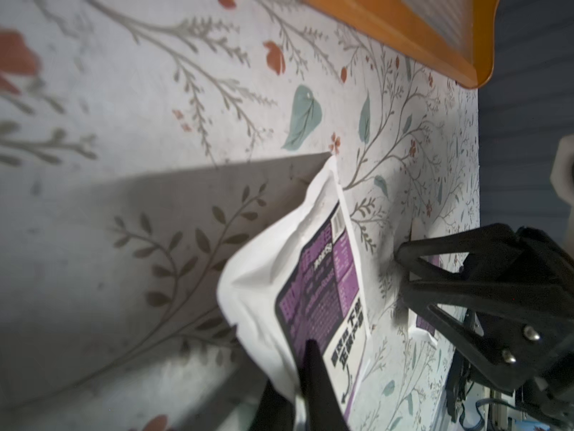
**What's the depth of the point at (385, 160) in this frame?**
175 mm

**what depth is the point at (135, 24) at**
64 mm

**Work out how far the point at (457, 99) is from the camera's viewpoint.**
341 mm

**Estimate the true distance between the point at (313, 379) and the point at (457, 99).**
415 mm

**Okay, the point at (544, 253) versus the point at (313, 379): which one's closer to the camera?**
the point at (313, 379)

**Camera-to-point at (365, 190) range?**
154 mm

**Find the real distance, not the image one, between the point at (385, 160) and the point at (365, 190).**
38 mm

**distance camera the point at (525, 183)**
508 mm

